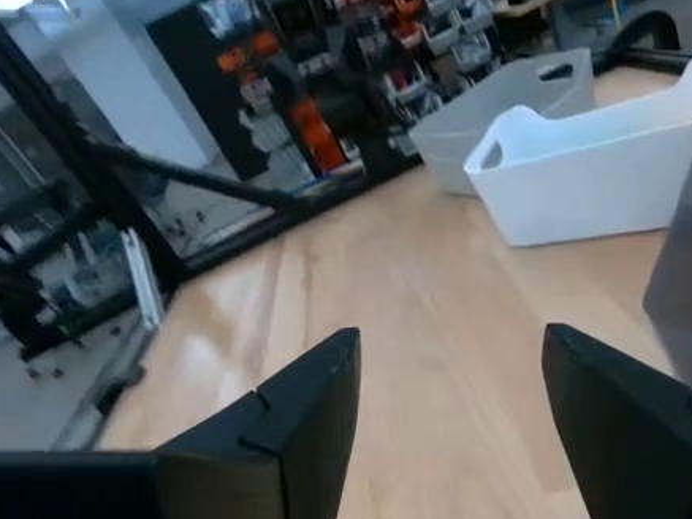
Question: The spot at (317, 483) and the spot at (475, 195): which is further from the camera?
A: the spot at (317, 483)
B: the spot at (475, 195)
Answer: B: the spot at (475, 195)

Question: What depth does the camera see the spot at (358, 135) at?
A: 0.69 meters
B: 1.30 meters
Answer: A: 0.69 meters

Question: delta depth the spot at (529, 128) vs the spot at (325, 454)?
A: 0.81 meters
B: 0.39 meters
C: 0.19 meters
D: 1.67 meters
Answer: B: 0.39 meters

